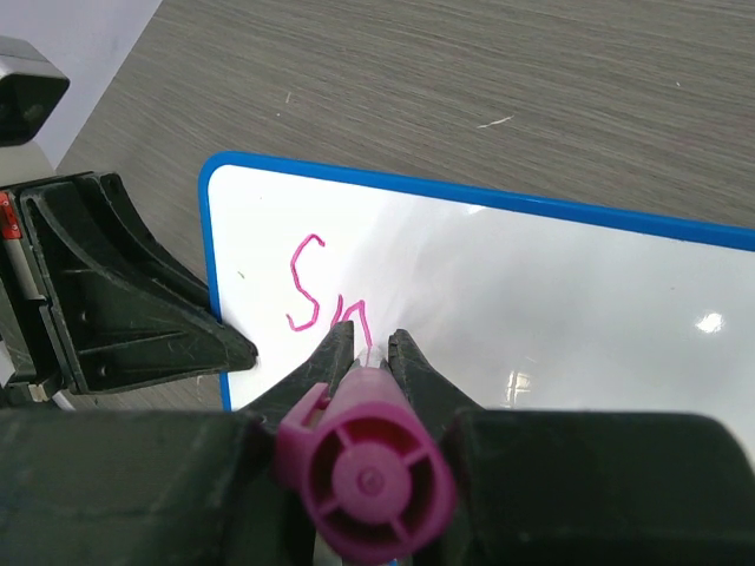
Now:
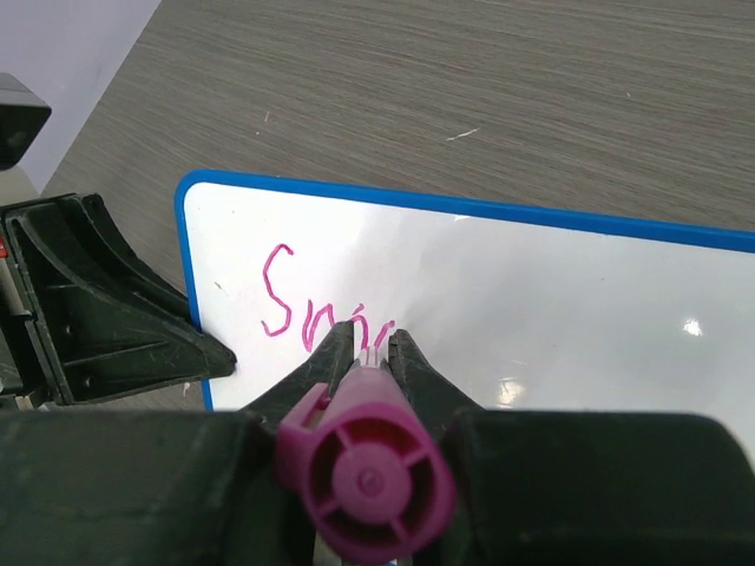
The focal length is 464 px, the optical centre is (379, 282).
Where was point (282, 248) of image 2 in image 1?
[313, 238]
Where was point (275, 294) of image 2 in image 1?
[303, 287]
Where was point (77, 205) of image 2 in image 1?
[95, 185]
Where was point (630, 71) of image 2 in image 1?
[680, 58]
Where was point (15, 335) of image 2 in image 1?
[29, 320]
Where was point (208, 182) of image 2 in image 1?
[233, 164]
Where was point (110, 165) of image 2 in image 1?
[125, 144]
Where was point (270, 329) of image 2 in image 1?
[296, 323]
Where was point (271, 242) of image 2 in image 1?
[301, 231]
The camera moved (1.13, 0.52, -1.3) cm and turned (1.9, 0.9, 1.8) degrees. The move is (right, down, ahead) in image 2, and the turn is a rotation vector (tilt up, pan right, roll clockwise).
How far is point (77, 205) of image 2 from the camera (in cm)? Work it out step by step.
In image 1: (95, 185)
Lens distortion: small
Corrected for the turn = (95, 185) rotated by (-1.9, -0.9, -1.8) degrees = (84, 209)
Disparity in x = 84 − 77 = 7 px, too small to triangulate
Estimated depth ≈ 24.2 cm
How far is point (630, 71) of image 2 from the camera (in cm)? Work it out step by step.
In image 1: (680, 58)
Lens distortion: small
Corrected for the turn = (680, 58) rotated by (-1.9, -0.9, -1.8) degrees = (658, 70)
Disparity in x = 658 − 630 = 28 px
Pixels from centre = 658 − 379 = 279 px
Depth = (focal length × move right − pixels from centre × move ahead) / disparity = (464 × 1.13 − 279 × (-1.3)) / 28 = (524.32 − (-362.7)) / 28 = 887.02 / 28 = 31.7 cm
